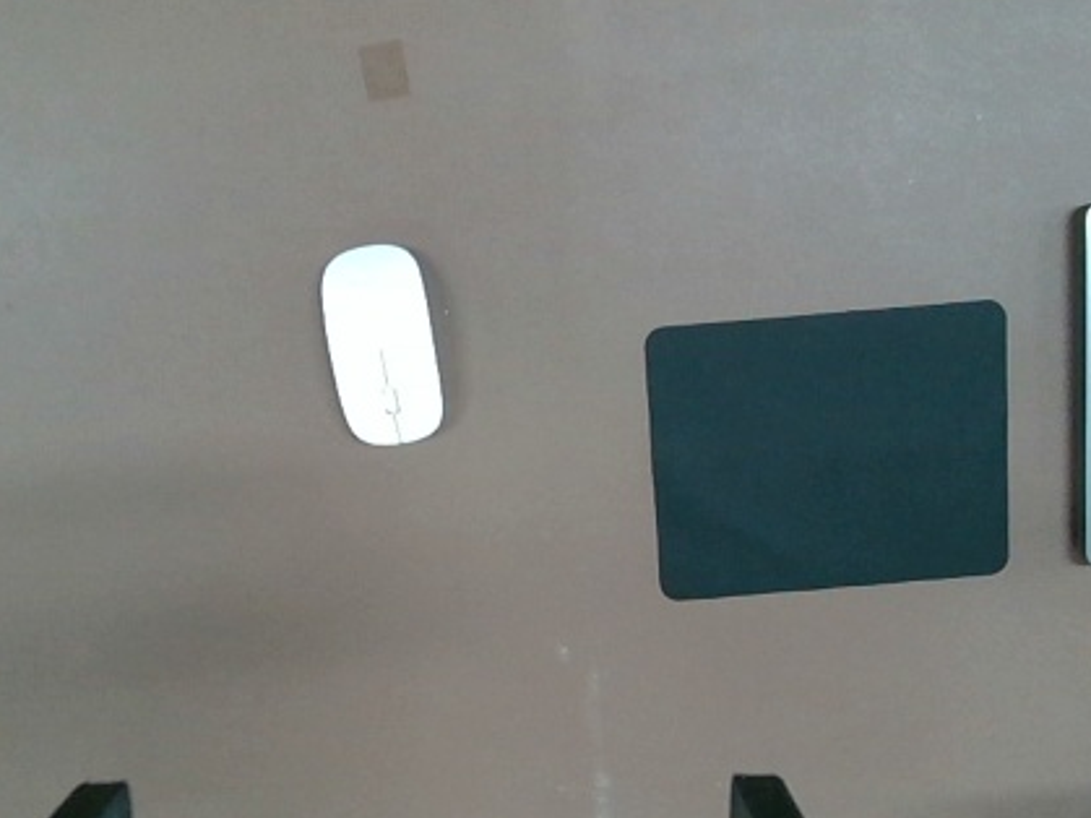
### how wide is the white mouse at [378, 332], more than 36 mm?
Yes

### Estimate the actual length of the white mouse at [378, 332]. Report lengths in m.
Roughly 0.113 m at its longest.

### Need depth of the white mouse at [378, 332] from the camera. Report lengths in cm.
It's roughly 56.1 cm from the lens.

